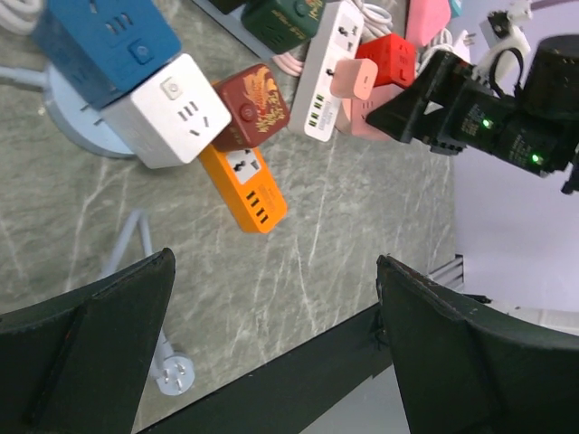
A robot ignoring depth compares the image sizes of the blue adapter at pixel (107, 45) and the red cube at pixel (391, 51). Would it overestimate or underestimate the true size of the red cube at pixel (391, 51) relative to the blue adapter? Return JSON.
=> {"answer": "underestimate"}
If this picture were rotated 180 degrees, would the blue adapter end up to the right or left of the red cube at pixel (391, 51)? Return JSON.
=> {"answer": "right"}
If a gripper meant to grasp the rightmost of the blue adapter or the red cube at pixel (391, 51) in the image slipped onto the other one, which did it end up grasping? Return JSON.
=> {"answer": "the blue adapter"}
